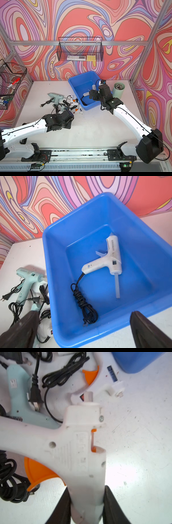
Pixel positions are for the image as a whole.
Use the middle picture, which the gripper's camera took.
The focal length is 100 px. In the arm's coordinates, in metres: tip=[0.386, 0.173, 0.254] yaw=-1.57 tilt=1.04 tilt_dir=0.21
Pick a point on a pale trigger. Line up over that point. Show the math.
Pale trigger: at (101, 254)
Going straight down, the gripper lands at: (106, 320)
Gap right in the picture ≈ -0.011 m
Gap up in the picture ≈ 0.213 m
Picture right, in the arm's axes = (cos(yaw), sin(yaw)) = (cos(-1.57), sin(-1.57)) = (0.001, -1.000)
Picture up, in the arm's axes = (-sin(yaw), cos(yaw)) = (1.000, 0.001)
Move = gap right × picture right + gap up × picture up = -0.011 × (0.001, -1.000) + 0.213 × (1.000, 0.001) = (0.213, 0.011) m
New position = tip + move = (0.386, 0.173) + (0.213, 0.011) = (0.599, 0.184) m
Distance to move = √(0.213² + 0.011²) = 0.213 m
Lined up before moving (within 0.02 m)? 0.213 ≥ 0.02, so no
